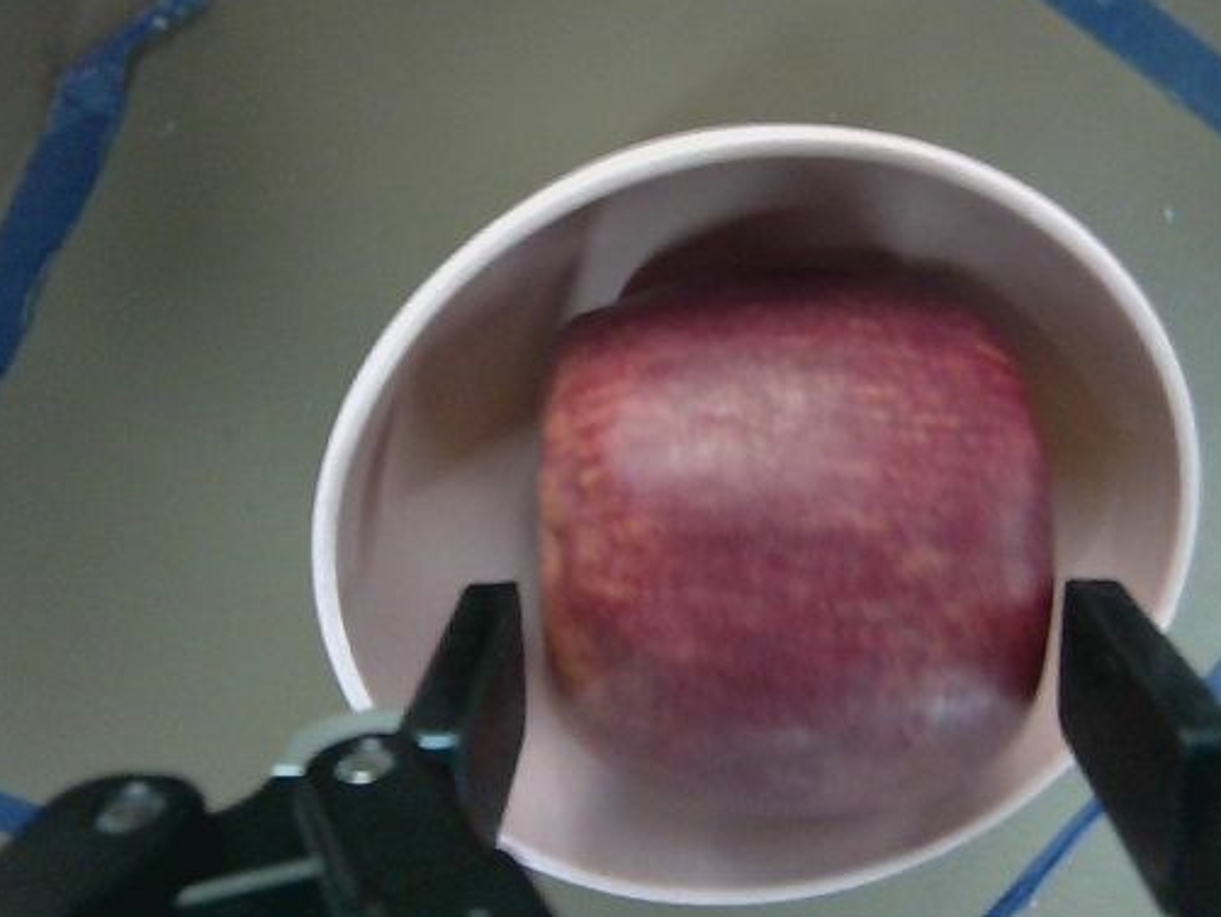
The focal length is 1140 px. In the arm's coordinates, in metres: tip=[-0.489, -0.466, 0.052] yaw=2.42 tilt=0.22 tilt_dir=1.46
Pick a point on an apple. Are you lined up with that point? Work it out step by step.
Apple: pixel (799, 548)
Where the gripper would land: (790, 636)
Error right in the image ~ -0.001 m
Error up in the image ~ 0.023 m
Image right, in the arm's axes = (cos(yaw), sin(yaw)) = (cos(2.42), sin(2.42)) = (-0.751, 0.661)
Image up, in the arm's axes = (-sin(yaw), cos(yaw)) = (-0.661, -0.751)
Move = error right * image right + error up * image up = -0.001 * (-0.751, 0.661) + 0.023 * (-0.661, -0.751) = (-0.014, -0.018) m
New position = tip + move = (-0.489, -0.466) + (-0.014, -0.018) = (-0.503, -0.484) m
Distance to move = sqrt((-0.014)**2 + (-0.018)**2) = 0.023 m
Lined up (within 0.02 m)? 0.023 >= 0.02, so no
